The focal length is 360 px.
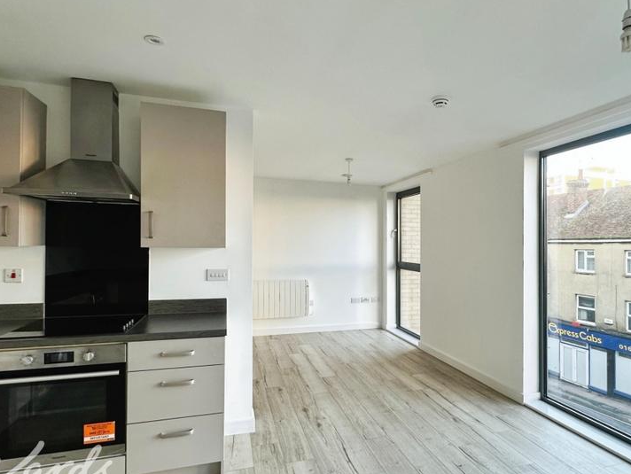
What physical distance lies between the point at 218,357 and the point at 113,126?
1.68 m

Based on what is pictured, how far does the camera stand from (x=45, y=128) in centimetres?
257

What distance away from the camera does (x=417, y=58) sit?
1.93 metres

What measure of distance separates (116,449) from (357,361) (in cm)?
292

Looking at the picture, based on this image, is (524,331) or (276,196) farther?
(276,196)

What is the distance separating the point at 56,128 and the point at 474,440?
3.70m

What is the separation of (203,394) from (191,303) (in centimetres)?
74

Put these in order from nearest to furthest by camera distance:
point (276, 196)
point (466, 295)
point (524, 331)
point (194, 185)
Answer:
point (194, 185) < point (524, 331) < point (466, 295) < point (276, 196)

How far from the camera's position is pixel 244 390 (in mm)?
2872

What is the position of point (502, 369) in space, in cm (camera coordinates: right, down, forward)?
(188, 132, 339)

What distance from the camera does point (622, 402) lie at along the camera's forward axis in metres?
2.44

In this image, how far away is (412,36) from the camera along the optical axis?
172cm

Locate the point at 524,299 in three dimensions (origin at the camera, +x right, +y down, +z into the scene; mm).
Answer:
(1963, 590, 3157)

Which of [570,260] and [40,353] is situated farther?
[570,260]

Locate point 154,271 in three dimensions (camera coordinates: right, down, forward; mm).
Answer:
(-1132, 250, 2719)

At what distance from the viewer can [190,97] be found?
267 centimetres

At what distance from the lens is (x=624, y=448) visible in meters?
2.35

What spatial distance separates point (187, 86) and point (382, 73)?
4.24 feet

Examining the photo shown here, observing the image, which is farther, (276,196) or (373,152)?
(276,196)

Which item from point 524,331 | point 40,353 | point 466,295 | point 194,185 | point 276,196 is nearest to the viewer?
point 40,353

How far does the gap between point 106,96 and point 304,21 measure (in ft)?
5.09

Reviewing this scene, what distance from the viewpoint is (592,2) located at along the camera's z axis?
1.37 m

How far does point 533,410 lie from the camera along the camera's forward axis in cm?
300
